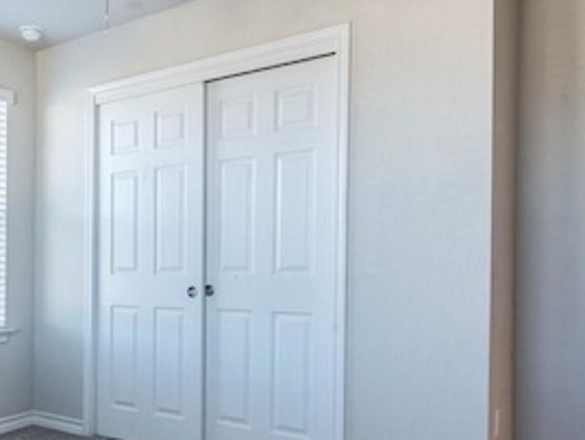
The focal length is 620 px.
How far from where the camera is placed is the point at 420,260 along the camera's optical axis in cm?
293

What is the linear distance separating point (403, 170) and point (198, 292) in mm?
1257

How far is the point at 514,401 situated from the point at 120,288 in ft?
7.27

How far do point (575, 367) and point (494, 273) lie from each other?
0.87 m

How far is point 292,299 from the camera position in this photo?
10.7ft

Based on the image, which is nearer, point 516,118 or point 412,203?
point 412,203

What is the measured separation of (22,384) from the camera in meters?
3.79

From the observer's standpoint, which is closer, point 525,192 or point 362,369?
point 362,369

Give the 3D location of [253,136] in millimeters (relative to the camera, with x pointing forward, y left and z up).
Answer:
(3412, 234, 439)

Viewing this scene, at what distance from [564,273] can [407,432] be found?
47.3 inches

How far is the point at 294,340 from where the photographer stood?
325 cm

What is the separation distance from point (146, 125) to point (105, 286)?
1019mm

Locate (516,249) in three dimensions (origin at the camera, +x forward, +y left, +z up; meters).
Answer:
(3.55, -1.09, -0.17)

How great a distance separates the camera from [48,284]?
3871mm

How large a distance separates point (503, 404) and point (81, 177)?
104 inches

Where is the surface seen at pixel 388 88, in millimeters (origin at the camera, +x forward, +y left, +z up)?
(3063, -394, 585)

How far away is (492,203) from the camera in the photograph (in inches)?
113

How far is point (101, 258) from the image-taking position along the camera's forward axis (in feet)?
12.3

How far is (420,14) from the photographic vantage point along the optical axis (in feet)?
9.90

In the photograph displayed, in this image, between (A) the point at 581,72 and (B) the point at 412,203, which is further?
(A) the point at 581,72

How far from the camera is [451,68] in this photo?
9.65 feet
